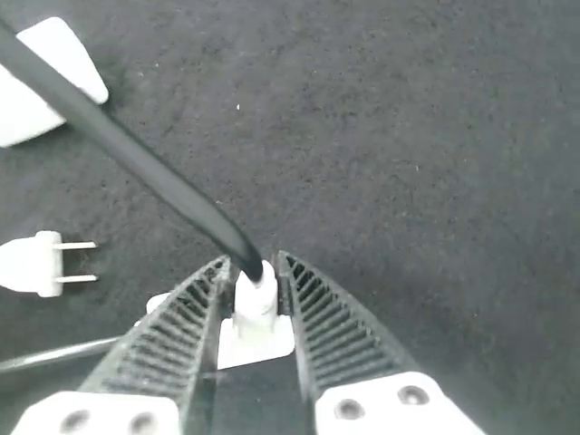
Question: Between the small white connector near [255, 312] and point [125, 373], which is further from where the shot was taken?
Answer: The small white connector near [255, 312].

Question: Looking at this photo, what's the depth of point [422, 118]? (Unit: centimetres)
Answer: It's 17.5 cm away.

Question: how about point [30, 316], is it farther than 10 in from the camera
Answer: No.

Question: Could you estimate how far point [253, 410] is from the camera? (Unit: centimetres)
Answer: It's 15.7 cm away.

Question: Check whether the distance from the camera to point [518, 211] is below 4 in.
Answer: No.

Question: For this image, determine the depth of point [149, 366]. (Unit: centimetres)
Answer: 8.4 cm, roughly.

